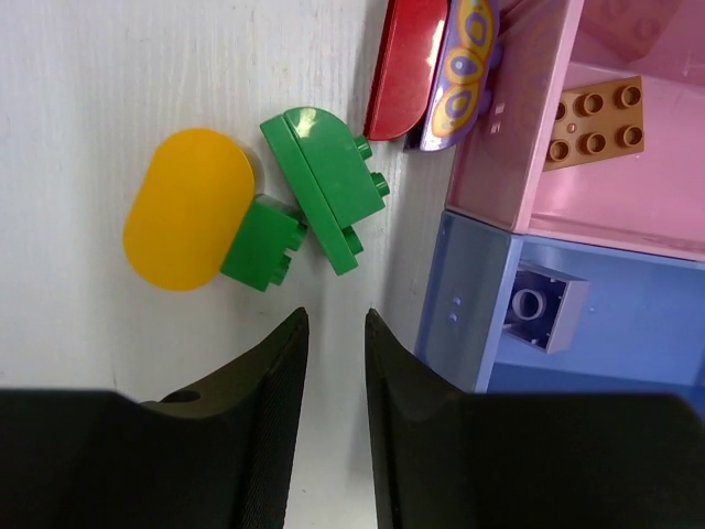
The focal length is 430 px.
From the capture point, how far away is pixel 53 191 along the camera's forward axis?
0.602 ft

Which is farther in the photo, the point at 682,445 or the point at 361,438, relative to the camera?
the point at 361,438

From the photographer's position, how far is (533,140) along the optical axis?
0.399 ft

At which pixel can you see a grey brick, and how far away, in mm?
(545, 309), 179 mm

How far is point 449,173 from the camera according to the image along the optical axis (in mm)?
195

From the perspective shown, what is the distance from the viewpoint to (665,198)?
0.202 metres

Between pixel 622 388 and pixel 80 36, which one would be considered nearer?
pixel 80 36

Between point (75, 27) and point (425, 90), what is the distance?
0.463 ft

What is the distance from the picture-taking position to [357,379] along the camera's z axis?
216mm

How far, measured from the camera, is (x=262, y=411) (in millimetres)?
79

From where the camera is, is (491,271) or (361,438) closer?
(491,271)

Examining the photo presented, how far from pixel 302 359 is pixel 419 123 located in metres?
0.098

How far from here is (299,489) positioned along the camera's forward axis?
0.229 m

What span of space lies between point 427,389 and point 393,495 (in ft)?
0.067

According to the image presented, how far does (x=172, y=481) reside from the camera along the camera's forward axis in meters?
0.048

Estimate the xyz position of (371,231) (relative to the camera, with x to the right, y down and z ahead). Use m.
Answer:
(0.009, -0.018, 0.199)

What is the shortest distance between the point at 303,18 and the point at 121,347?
0.168 meters

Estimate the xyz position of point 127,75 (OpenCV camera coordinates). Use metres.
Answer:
(-0.093, -0.080, 0.175)
